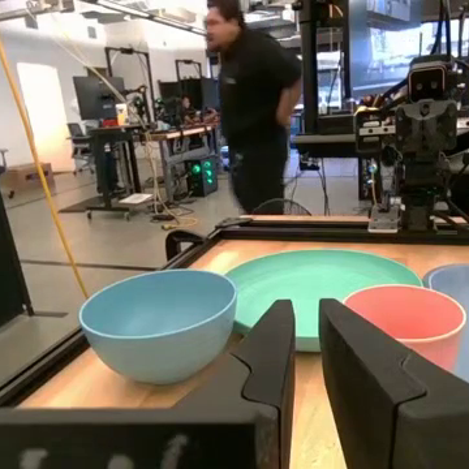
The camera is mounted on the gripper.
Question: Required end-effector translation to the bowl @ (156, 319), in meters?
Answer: left by 0.128 metres, down by 0.188 metres, forward by 0.310 metres

